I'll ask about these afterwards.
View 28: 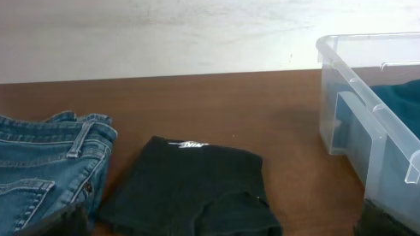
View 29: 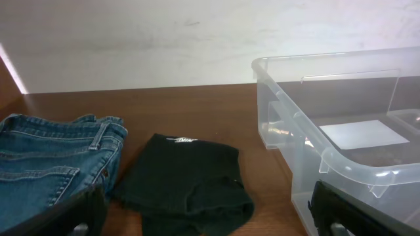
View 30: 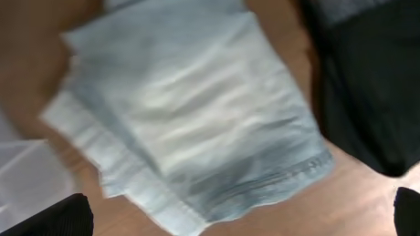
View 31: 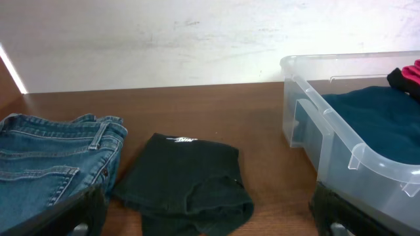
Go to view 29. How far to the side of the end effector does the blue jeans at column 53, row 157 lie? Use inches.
9.6 inches left
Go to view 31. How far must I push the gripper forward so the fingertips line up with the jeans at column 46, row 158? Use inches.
7.5 inches
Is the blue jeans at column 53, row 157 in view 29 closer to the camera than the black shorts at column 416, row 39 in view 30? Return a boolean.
false
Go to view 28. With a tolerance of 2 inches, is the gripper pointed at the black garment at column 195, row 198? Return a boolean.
false
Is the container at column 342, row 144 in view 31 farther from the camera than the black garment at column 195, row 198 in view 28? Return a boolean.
false
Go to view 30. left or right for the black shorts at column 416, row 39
right
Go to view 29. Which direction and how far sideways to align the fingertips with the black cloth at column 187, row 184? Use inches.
1.2 inches left
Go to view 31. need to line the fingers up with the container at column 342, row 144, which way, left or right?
right
